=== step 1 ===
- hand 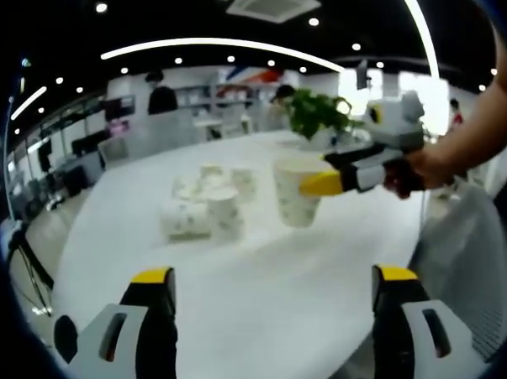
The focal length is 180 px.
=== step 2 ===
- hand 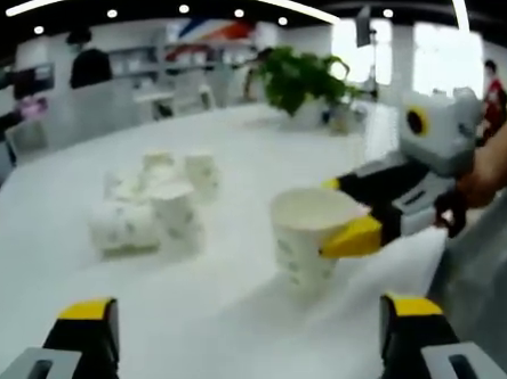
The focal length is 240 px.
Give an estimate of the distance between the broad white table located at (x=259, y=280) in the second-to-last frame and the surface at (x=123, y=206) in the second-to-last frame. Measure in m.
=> 0.452
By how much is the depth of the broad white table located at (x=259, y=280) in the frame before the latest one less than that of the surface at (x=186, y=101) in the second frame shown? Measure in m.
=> 2.567
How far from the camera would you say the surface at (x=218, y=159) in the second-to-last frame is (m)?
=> 0.768
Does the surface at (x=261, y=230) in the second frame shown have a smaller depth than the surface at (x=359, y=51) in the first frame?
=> yes
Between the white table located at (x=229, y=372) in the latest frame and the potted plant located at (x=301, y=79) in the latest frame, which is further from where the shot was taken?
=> potted plant
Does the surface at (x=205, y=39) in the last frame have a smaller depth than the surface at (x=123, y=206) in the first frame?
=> no
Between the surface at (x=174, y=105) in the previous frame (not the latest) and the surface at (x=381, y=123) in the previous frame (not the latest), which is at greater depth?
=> surface at (x=174, y=105) in the previous frame (not the latest)
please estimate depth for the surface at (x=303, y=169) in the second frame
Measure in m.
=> 0.519
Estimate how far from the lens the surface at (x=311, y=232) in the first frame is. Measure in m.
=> 0.305
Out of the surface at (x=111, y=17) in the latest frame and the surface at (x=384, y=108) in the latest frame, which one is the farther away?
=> surface at (x=111, y=17) in the latest frame
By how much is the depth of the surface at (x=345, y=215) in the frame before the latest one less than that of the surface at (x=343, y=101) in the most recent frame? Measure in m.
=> 0.420
